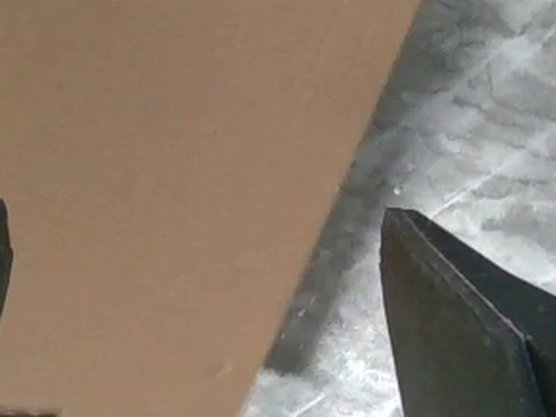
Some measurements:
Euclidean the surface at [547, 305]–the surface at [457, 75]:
17.3 centimeters.
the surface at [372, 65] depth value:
23.3 centimeters.
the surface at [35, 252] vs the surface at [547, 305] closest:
The surface at [547, 305].
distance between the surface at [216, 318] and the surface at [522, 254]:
9.6 centimeters.
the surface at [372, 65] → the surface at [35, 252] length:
10.5 centimeters.
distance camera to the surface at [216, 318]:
24.7 centimeters.
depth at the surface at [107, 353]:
23.1 centimeters.
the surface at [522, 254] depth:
26.0 centimeters.
